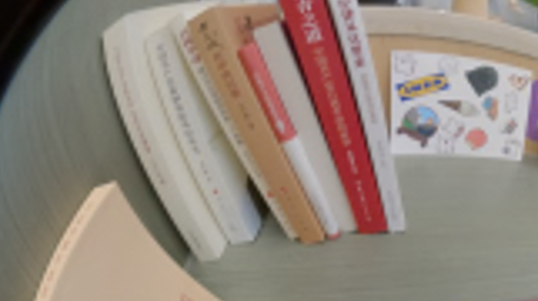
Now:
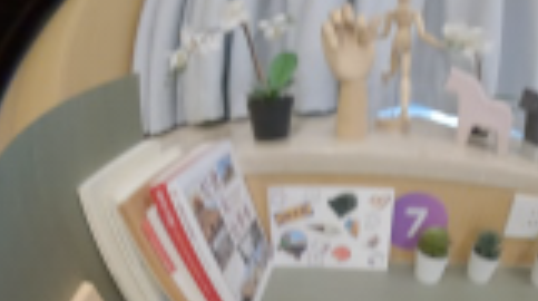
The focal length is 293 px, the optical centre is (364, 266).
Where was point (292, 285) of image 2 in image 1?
[429, 175]
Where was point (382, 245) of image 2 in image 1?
[519, 132]
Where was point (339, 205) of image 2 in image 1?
[477, 80]
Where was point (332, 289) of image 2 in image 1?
[480, 178]
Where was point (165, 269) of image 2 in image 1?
[276, 134]
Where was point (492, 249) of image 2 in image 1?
out of view
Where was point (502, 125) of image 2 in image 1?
out of view
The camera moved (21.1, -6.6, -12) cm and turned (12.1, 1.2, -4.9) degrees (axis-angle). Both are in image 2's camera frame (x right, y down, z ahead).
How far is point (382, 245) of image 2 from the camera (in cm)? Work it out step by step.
Same point in image 1: (519, 132)
Lens distortion: too large to triangulate
Depth ≈ 52.8 cm
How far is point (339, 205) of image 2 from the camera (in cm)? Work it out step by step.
Same point in image 1: (477, 80)
Lens distortion: too large to triangulate
Depth ≈ 48.8 cm
